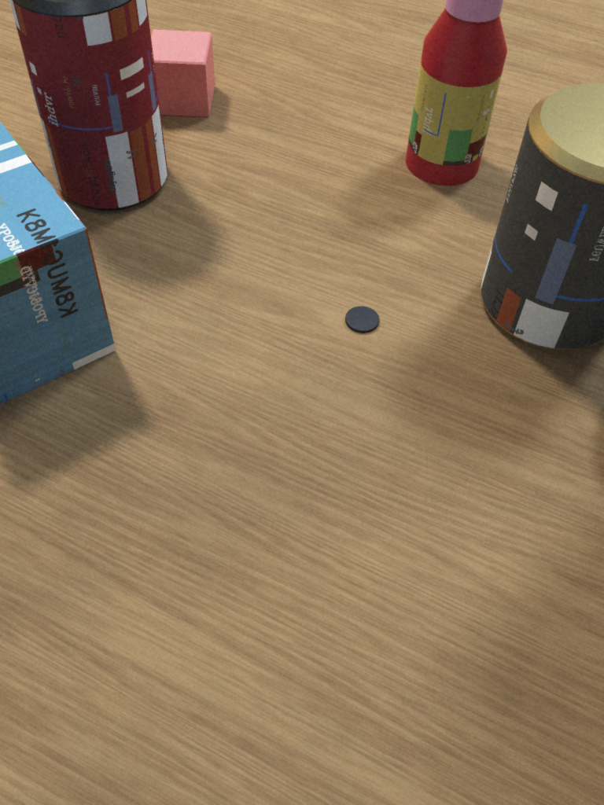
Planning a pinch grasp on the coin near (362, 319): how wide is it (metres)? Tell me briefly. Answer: My estimate is 0.017 metres.
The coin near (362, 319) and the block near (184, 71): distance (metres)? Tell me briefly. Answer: Straight line: 0.213 metres.
